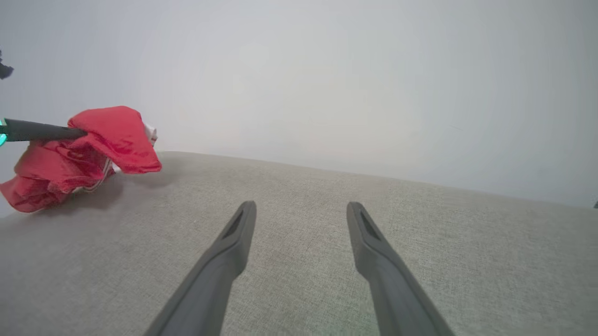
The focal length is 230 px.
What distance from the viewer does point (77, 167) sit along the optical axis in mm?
306

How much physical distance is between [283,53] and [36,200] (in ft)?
1.575

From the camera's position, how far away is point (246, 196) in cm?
31.0

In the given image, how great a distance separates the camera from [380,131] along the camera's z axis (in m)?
0.486

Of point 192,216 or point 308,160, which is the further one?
point 308,160

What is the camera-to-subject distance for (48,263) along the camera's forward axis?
0.243m

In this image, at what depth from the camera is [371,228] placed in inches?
3.51

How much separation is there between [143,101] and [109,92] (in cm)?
15.8

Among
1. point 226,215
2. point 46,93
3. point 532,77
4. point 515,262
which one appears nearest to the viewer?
point 515,262

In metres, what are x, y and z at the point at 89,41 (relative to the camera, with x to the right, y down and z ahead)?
(-0.649, -0.395, 0.694)

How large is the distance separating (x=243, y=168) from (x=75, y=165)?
0.227 metres

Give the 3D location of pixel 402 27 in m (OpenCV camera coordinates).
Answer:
(0.183, -0.243, 0.393)

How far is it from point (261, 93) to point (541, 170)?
578 mm

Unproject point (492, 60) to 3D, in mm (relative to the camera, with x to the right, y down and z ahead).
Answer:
(318, -174, 363)

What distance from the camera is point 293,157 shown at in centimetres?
60.2

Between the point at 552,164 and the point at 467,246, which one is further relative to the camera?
the point at 552,164

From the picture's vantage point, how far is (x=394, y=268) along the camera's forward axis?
0.234 ft

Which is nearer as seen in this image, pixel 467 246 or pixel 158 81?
pixel 467 246

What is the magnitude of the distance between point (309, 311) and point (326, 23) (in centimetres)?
46.9

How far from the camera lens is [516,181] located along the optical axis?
419mm

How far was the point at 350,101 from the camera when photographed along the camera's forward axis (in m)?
0.485

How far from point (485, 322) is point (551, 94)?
41.0 cm

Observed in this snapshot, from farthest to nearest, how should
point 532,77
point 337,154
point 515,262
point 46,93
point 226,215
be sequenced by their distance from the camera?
point 46,93
point 337,154
point 532,77
point 226,215
point 515,262
